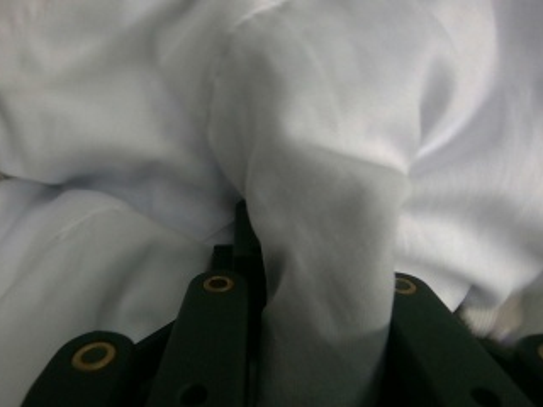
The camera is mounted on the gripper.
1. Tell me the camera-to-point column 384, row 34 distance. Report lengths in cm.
9.7
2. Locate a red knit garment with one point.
Not visible
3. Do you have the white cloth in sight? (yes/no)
Yes
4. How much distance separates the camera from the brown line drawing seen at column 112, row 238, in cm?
Brown line drawing not found
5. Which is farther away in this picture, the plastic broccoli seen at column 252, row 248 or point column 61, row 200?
Plastic broccoli not visible
